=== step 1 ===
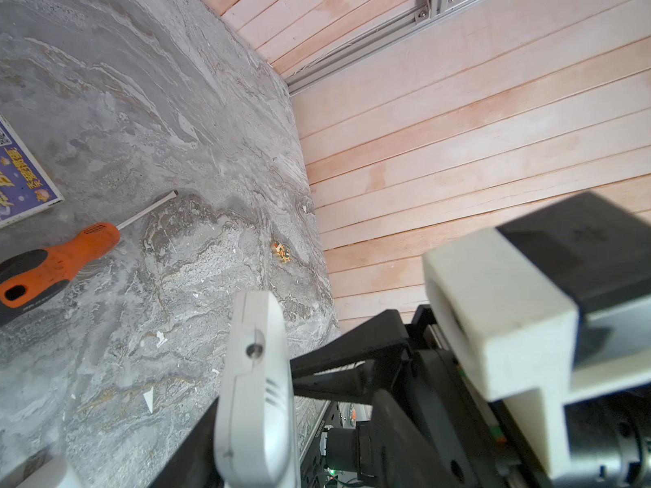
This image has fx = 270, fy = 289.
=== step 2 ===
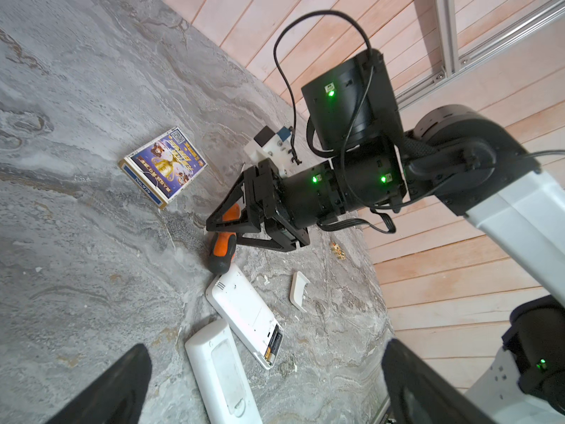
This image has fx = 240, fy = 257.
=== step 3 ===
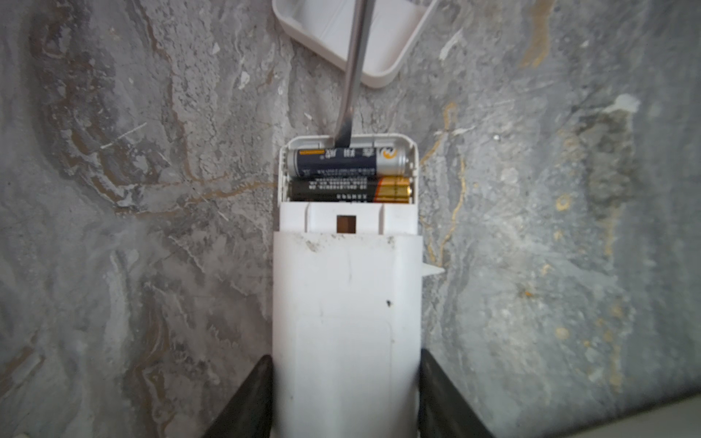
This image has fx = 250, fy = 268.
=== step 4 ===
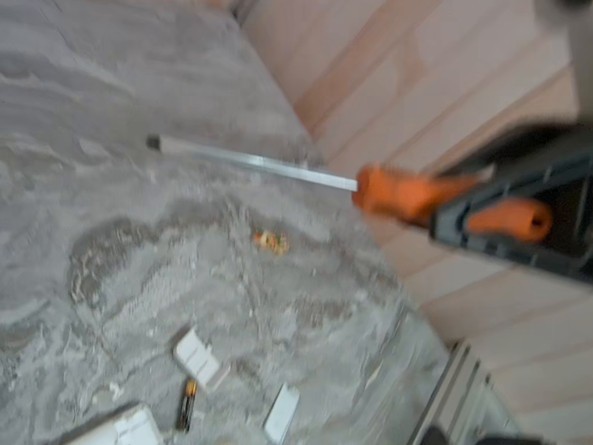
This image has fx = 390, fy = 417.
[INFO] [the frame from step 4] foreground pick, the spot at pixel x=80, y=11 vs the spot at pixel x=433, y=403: The spot at pixel x=80, y=11.
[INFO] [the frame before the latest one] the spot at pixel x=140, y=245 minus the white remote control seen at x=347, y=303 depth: 1.2 inches.
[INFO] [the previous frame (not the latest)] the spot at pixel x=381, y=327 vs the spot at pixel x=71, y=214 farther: The spot at pixel x=71, y=214.
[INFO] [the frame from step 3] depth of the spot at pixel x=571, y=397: 3.6 inches.
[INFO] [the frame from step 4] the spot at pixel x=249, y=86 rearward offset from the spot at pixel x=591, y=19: 18.8 inches.
